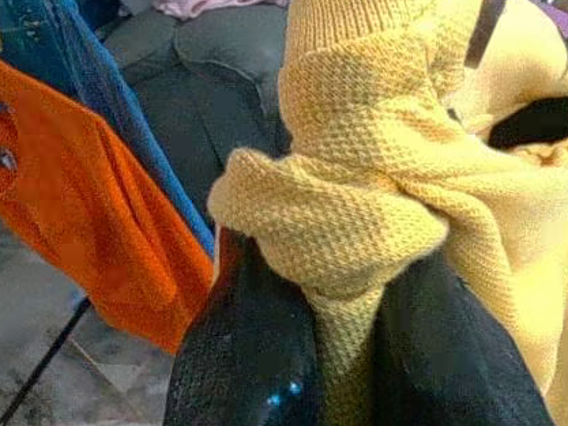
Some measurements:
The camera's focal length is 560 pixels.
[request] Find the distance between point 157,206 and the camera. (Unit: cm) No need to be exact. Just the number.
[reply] 69
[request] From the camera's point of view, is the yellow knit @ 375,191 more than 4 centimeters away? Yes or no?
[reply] yes
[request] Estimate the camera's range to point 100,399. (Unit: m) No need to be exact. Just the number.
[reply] 1.11
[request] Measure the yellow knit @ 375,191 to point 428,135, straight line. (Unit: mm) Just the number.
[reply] 13
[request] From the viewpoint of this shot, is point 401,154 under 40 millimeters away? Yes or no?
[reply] no
